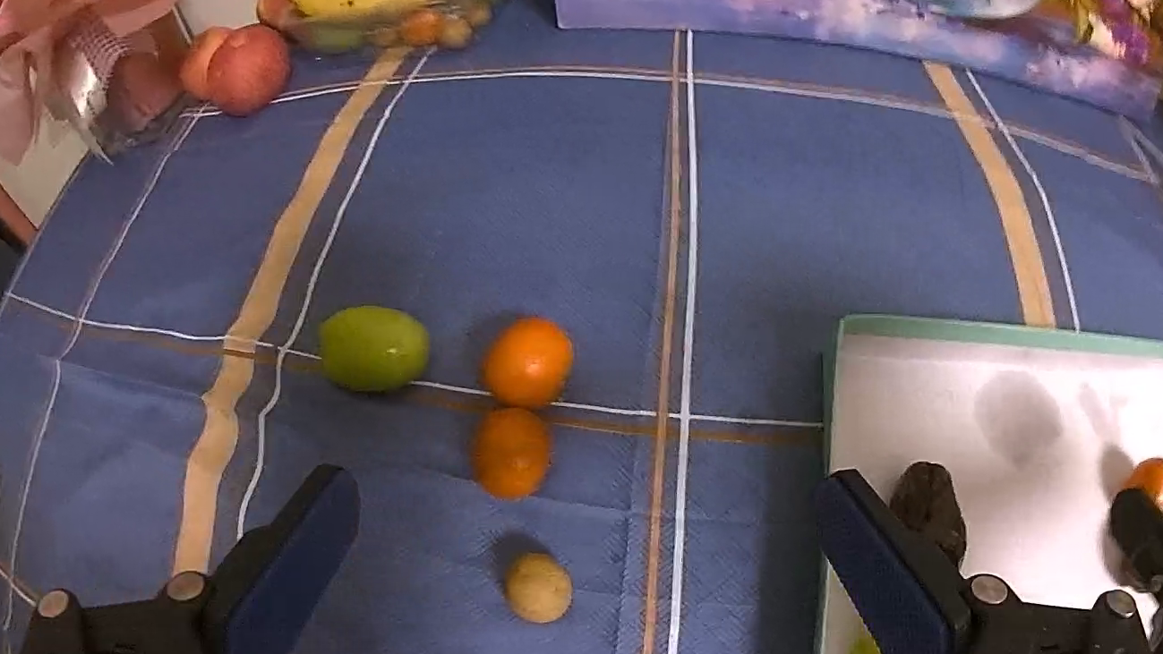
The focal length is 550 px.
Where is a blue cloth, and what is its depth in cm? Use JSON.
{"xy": [699, 233], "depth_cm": 26.9}
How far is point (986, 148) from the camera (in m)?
0.28
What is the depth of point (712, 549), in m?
0.20
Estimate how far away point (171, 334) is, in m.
0.27
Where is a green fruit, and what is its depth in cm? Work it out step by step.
Position in the image: (371, 350)
Opposite edges: (374, 306), (374, 391)
Size in pixels = 391 - 306 = 85 px
Real size: about 3.7 cm
Distance = focal length * real size / size in pixels = 550 * 3.7 / 85 = 23.9 cm
